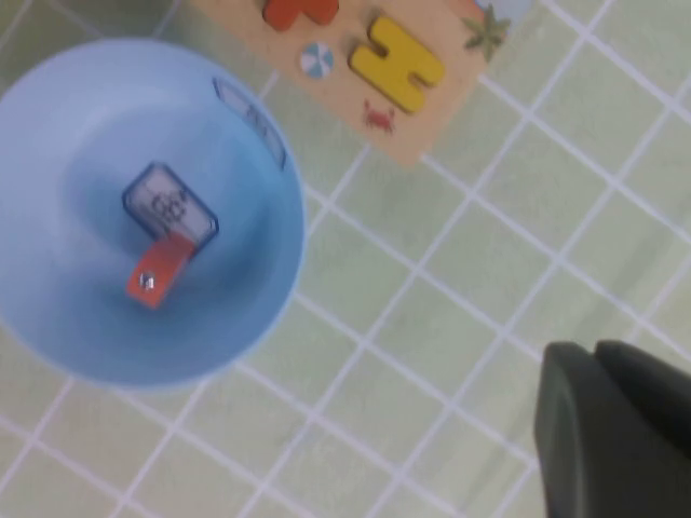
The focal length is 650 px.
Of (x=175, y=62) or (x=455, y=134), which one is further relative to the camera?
(x=455, y=134)

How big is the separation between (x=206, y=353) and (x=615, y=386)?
186mm

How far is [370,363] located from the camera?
29.5 cm

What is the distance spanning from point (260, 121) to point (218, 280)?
0.249 feet

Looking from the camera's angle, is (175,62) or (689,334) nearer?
(175,62)

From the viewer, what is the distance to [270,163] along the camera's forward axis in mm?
266

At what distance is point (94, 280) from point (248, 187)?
77mm

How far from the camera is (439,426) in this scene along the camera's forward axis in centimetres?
30.1

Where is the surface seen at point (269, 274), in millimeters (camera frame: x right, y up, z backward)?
(-28, -3, -269)

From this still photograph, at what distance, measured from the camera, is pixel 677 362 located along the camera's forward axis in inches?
11.79

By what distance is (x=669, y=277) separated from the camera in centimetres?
29.4

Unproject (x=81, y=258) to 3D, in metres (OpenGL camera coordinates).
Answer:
(-0.108, 0.003, -0.279)

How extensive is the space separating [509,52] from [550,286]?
10.3 centimetres

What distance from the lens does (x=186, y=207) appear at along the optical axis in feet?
0.92

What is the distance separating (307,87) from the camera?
277 mm

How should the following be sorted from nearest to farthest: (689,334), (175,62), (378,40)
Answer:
(175,62), (378,40), (689,334)

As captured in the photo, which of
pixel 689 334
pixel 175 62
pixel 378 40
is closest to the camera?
pixel 175 62

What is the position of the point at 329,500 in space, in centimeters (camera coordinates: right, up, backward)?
(-0.3, -10.9, -30.4)

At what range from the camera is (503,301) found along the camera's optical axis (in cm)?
29.3

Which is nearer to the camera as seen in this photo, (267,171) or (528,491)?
(267,171)

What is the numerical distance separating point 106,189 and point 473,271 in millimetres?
163

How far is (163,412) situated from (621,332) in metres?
0.21

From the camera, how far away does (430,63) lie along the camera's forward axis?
0.892 ft
